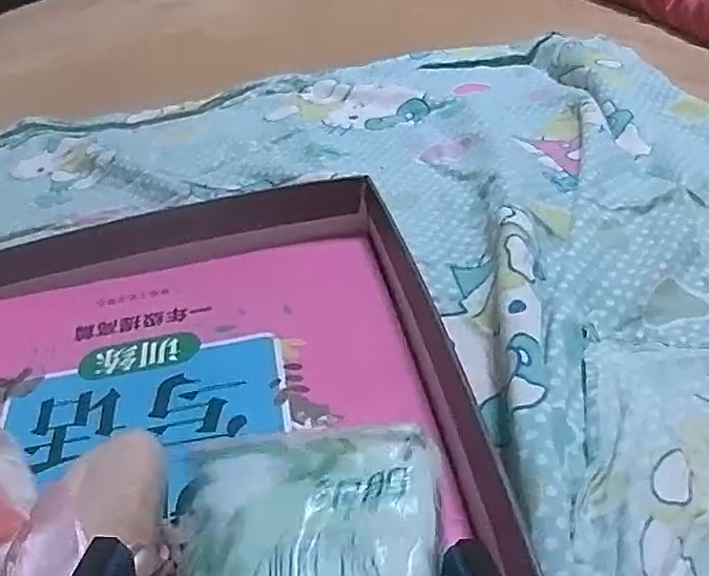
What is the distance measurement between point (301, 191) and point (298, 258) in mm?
31

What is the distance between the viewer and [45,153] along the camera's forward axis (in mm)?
477

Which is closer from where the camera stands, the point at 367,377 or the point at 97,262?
the point at 367,377

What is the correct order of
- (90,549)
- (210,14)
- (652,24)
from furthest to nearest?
(210,14) → (652,24) → (90,549)

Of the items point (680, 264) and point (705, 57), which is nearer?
point (680, 264)

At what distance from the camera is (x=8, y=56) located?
891 millimetres

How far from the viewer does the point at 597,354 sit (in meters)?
0.22

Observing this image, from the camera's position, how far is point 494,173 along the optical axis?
315 mm

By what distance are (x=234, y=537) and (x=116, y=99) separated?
53.8cm

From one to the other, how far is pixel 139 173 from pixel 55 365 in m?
0.19

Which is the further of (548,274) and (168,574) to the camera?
(548,274)

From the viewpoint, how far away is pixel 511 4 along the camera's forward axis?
70.1 centimetres

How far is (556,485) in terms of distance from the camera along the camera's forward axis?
0.17 meters

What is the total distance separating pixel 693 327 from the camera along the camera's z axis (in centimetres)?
23.1

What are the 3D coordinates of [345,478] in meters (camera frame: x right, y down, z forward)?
(-0.002, 0.036, 0.119)

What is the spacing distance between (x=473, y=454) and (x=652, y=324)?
0.362 feet

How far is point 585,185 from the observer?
0.990 ft

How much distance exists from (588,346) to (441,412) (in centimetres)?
6.7

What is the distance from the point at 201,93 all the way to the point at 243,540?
1.600 feet

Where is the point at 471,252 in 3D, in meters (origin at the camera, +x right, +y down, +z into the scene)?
(0.052, -0.016, 0.285)

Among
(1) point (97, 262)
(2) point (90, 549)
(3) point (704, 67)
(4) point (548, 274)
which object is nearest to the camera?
(2) point (90, 549)

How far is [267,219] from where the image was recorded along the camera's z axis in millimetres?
294

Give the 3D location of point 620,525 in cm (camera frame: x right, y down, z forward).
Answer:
(7.4, 6.2, 15.8)
